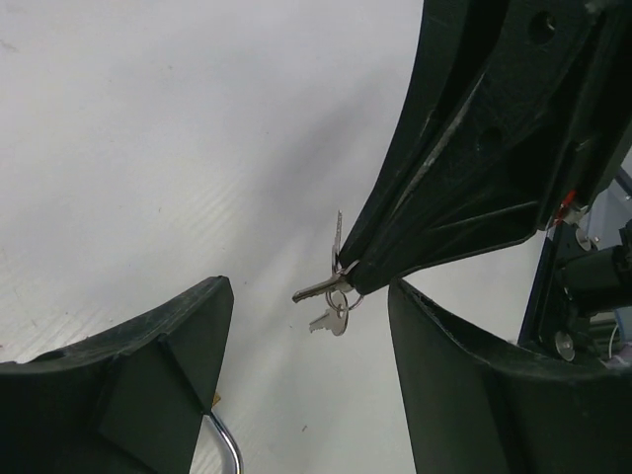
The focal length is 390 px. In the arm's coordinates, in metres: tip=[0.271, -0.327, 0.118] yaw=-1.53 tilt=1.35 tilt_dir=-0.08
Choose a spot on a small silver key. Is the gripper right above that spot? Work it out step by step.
Small silver key: pixel (334, 320)
Going straight down, the gripper lands at: (229, 331)
Error right in the image ~ 0.023 m
Error up in the image ~ -0.008 m, ignoring height (the point only appears above the landing spot because of the viewpoint)
Image right, in the arm's axes = (cos(yaw), sin(yaw)) = (cos(-1.53), sin(-1.53)) = (0.041, -0.999)
Image up, in the arm's axes = (-sin(yaw), cos(yaw)) = (0.999, 0.041)
Move = error right * image right + error up * image up = 0.023 * (0.041, -0.999) + (-0.008) * (0.999, 0.041) = (-0.007, -0.023) m
New position = tip + move = (0.271, -0.327) + (-0.007, -0.023) = (0.264, -0.350) m
Distance to move = sqrt((-0.007)**2 + (-0.023)**2) = 0.024 m
Lined up (within 0.02 m)? 0.024 >= 0.02, so no
